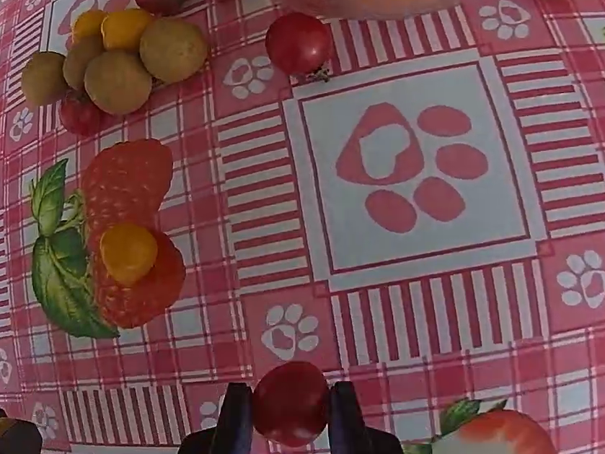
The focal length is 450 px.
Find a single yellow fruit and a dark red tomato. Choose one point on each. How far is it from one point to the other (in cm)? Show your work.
Single yellow fruit: at (127, 253), depth ≈ 14.7 cm
Dark red tomato: at (290, 403), depth ≈ 11.2 cm
Difference in the image plane ≈ 6.9 cm
Depth difference = 14.7 - 11.2 = 3.5 cm
Straight-line distance = √(difference in the image plane² + depth difference²) = √(6.9² + 3.5²) = 7.7 cm
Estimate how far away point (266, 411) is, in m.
0.113
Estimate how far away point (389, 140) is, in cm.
13.6
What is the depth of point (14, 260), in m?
0.187
